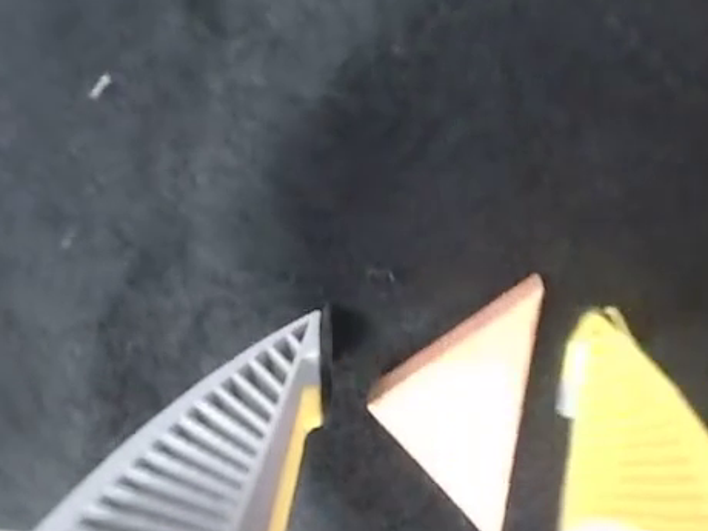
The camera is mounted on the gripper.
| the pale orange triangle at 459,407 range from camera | 11.6 cm |
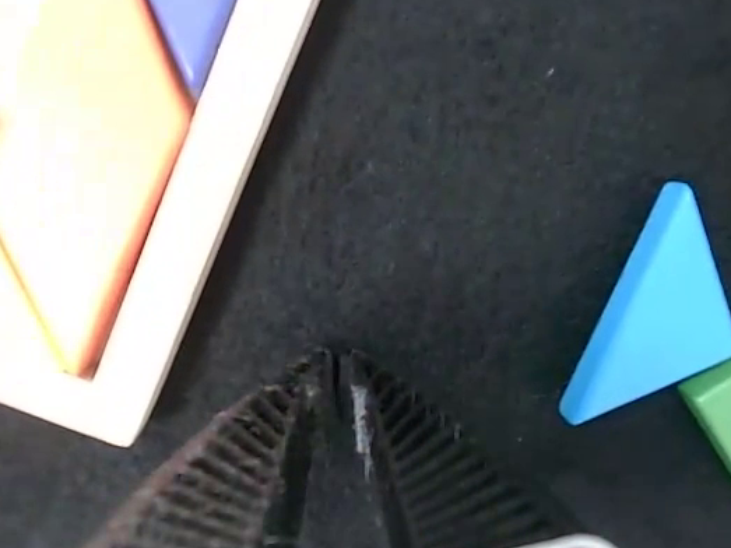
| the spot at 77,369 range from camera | 11.5 cm |
